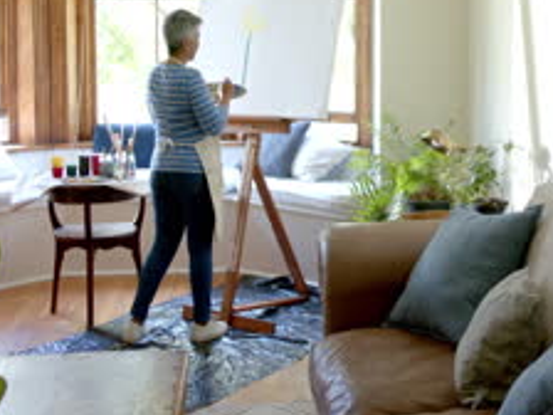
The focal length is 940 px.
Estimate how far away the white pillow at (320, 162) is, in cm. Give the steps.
Opposite edges: (294, 160), (350, 160)
True size: about 33.1 cm
Size in pixels = 350 - 294 = 56 px
Distance from the camera = focal length * true size / size in pixels = 940 * 33.1 / 56 = 555.6 cm
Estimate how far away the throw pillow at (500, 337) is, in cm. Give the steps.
Opposite edges: (541, 289), (455, 392)
True size: about 33.4 cm
Size in pixels = sqrt((541 - 455)^2 + (392 - 289)^2) = 134 px
Distance from the camera = focal length * true size / size in pixels = 940 * 33.4 / 134 = 234.3 cm
